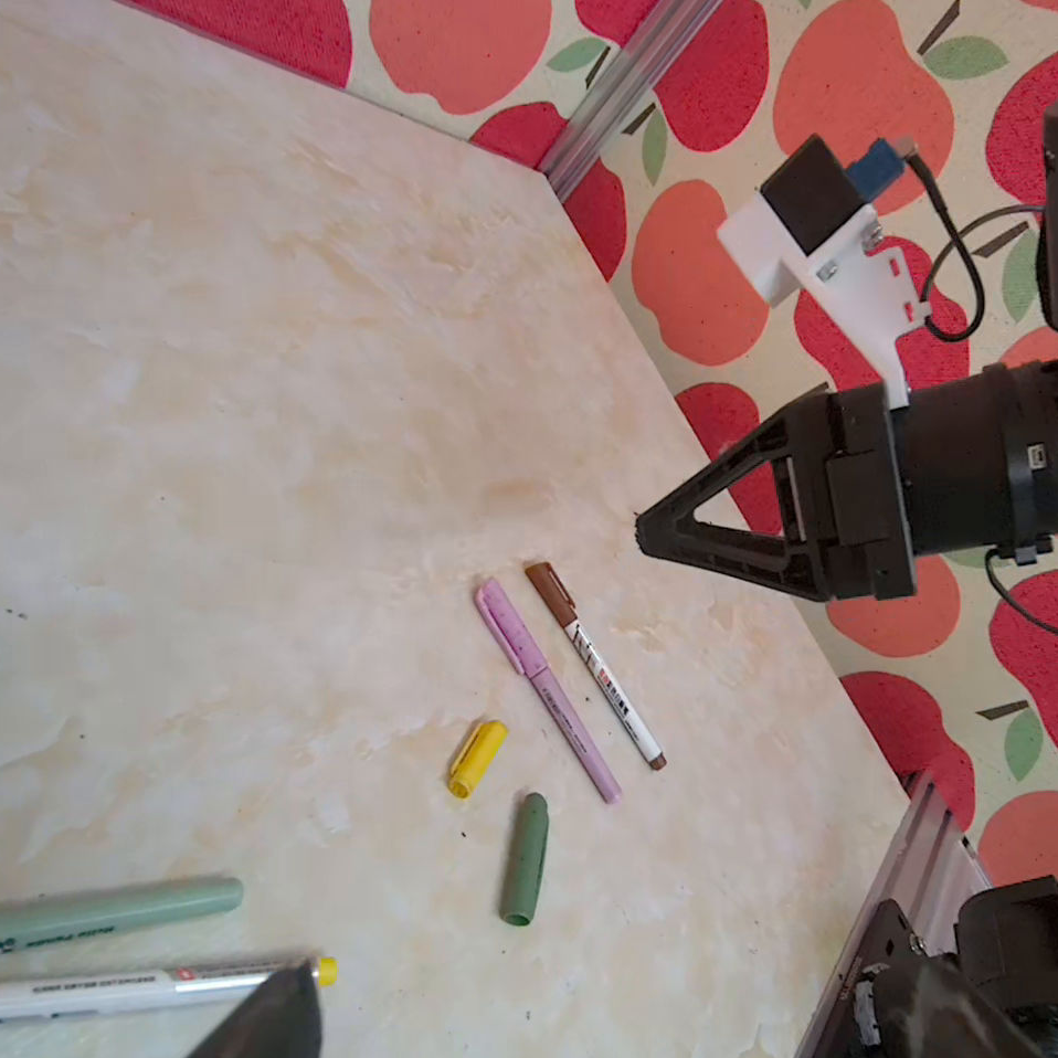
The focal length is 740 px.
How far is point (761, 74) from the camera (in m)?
0.725
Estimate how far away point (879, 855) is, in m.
0.604
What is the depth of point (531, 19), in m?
0.676
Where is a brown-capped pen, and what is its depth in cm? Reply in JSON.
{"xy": [546, 580], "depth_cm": 46.0}
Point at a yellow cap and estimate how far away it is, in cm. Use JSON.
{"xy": [479, 750], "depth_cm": 36.1}
